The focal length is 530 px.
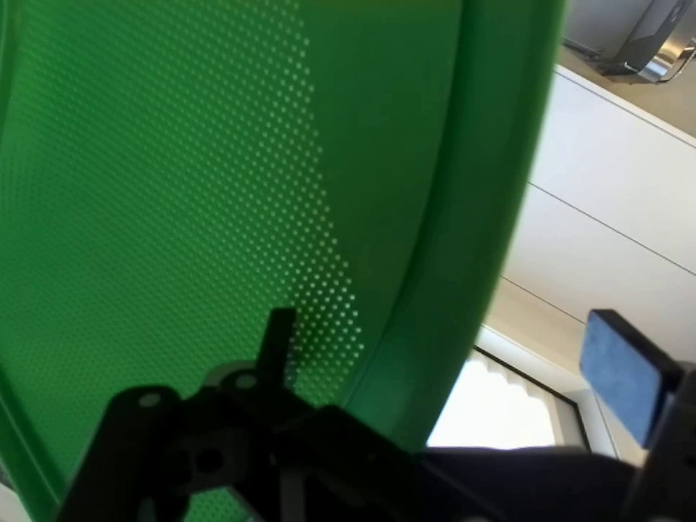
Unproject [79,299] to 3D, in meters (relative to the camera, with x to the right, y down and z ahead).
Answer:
(-0.101, 0.014, 0.198)

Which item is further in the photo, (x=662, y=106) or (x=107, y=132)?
(x=662, y=106)

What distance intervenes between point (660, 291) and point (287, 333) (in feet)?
5.742

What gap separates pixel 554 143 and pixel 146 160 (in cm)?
153.9

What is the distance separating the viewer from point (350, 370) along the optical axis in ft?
0.497

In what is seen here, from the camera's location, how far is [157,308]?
0.183 m

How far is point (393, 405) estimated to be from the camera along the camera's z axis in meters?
0.146

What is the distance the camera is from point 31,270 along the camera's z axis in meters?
0.207

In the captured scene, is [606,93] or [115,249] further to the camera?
[606,93]

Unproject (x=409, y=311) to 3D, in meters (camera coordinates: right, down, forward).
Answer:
(0.016, 0.013, 0.141)

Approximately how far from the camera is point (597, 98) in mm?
1482

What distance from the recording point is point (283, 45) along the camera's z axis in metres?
0.147

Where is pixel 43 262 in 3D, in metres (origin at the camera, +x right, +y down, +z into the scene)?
(-0.118, 0.001, 0.204)

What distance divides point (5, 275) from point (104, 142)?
0.081m

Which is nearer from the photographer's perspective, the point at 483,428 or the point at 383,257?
the point at 383,257

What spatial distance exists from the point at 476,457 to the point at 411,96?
0.285 feet

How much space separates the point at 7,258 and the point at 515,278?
1602 mm

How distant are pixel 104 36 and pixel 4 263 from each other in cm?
10.4

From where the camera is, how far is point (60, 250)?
199 mm

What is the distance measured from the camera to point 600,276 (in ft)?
5.326

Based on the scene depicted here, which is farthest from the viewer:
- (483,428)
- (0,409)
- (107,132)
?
(483,428)

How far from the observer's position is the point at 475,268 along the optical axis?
0.433 ft

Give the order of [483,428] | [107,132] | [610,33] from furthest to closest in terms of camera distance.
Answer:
[610,33] > [483,428] > [107,132]
